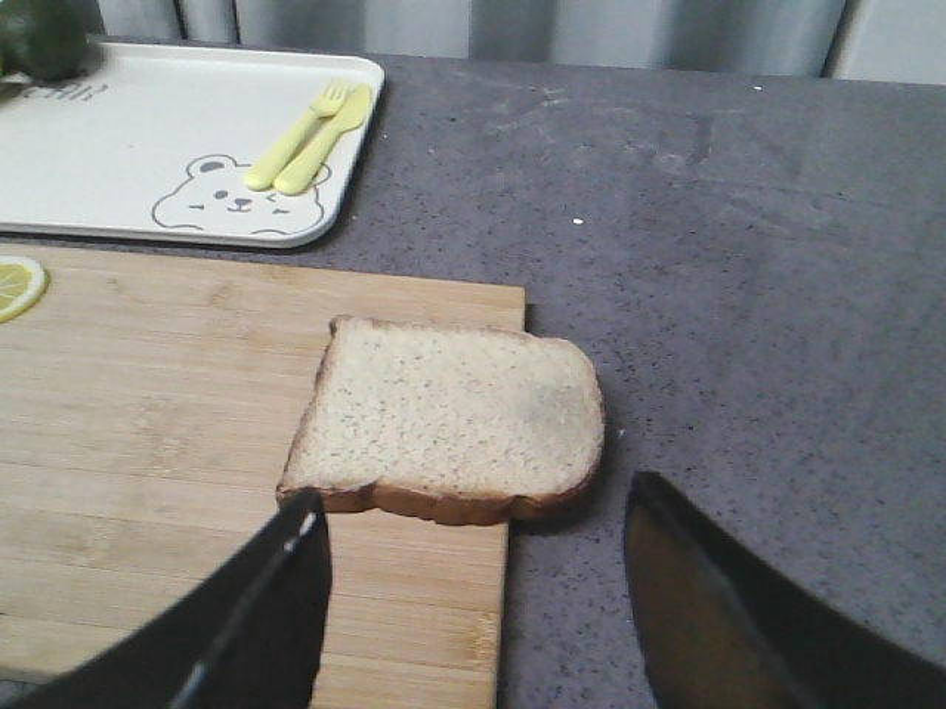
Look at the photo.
Operator: Figure out whether the wooden cutting board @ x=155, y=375 lies left or right of the hand.
Robot: left
Operator: Give me the depth of the wooden cutting board.
Robot: 0.369 metres
